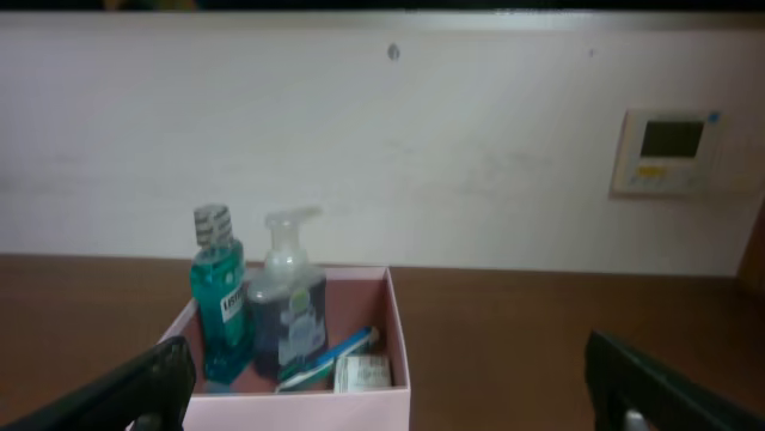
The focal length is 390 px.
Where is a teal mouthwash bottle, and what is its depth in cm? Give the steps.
Position in the image: (219, 259)
Endpoints: (209, 205), (229, 382)
Size in the image = √((229 - 209)² + (382 - 205)²) = 178 px
True size ≈ 17.4 cm
Depth = focal length · true size / size in the image = 390 · 17.4 / 178 = 38.1 cm
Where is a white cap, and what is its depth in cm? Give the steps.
Position in the image: (210, 214)
Endpoints: (211, 204), (215, 244)
Size in the image = √((215 - 211)² + (244 - 204)²) = 40 px
True size ≈ 3.7 cm
Depth = focal length · true size / size in the image = 390 · 3.7 / 40 = 36.1 cm
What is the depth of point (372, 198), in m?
0.631
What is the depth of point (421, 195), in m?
0.625
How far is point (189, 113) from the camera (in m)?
0.602
